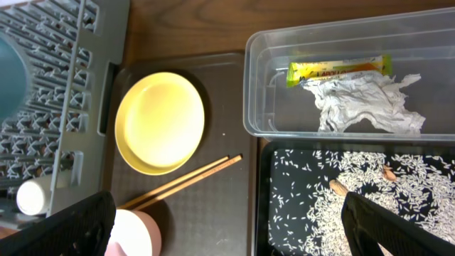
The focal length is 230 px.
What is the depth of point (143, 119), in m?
0.442
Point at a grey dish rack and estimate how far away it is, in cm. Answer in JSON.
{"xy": [68, 32], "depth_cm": 45.0}
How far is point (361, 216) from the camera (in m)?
0.082
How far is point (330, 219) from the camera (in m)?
0.320
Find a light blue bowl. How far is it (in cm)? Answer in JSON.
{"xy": [15, 71], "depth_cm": 27.4}
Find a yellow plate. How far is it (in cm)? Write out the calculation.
Location: (160, 114)
Endpoints: (159, 72), (159, 174)
Span in the image = 174 − 72 = 102 px
Physical span ≈ 18.4 cm
Distance from the camera = focal length × physical span / span in the image = 230 × 18.4 / 102 = 41.5 cm
